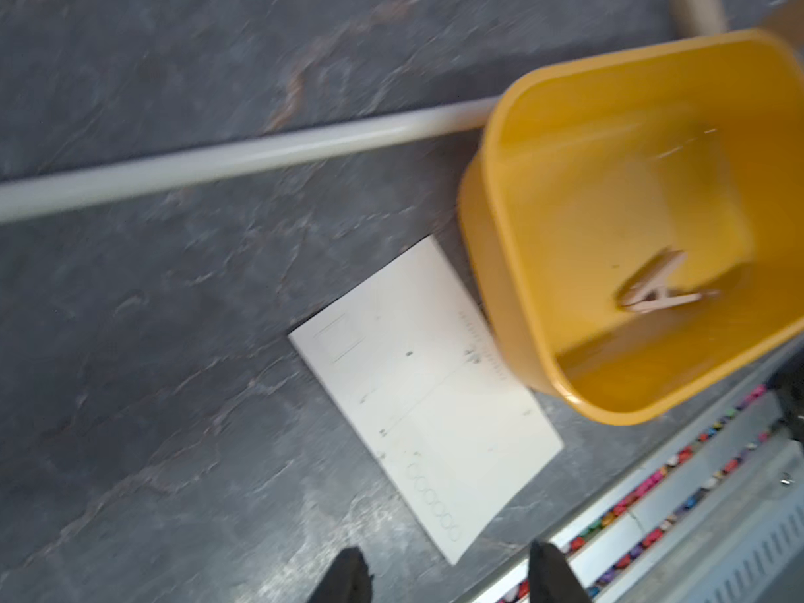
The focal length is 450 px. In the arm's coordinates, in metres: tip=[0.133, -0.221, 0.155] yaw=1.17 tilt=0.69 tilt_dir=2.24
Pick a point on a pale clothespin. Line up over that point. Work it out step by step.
Pale clothespin: pixel (648, 294)
Going straight down, the gripper lands at: (339, 460)
Error right in the image ≈ 0.194 m
Error up in the image ≈ 0.089 m
Image right, in the arm's axes = (cos(yaw), sin(yaw)) = (cos(1.17), sin(1.17)) = (0.390, 0.921)
Image up, in the arm's axes = (-sin(yaw), cos(yaw)) = (-0.921, 0.390)
Move = error right × image right + error up × image up = 0.194 × (0.390, 0.921) + 0.089 × (-0.921, 0.390) = (-0.006, 0.213) m
Goal = tip + move = (0.133, -0.221) + (-0.006, 0.213) = (0.127, -0.008) m
Length of the move = √((-0.006)² + 0.213²) = 0.213 m
Lined up before moving (within 0.02 m)? 0.213 ≥ 0.02, so no
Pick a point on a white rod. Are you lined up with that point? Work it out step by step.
White rod: pixel (54, 189)
Going straight down, the gripper lands at: (339, 460)
Error right in the image ≈ -0.125 m
Error up in the image ≈ 0.114 m
Image right, in the arm's axes = (cos(yaw), sin(yaw)) = (cos(1.17), sin(1.17)) = (0.390, 0.921)
Image up, in the arm's axes = (-sin(yaw), cos(yaw)) = (-0.921, 0.390)
Move = error right × image right + error up × image up = -0.125 × (0.390, 0.921) + 0.114 × (-0.921, 0.390) = (-0.154, -0.071) m
Goal = tip + move = (0.133, -0.221) + (-0.154, -0.071) = (-0.021, -0.292) m
Length of the move = √((-0.154)² + (-0.071)²) = 0.170 m
Lined up (within 0.02 m)? 0.170 ≥ 0.02, so no
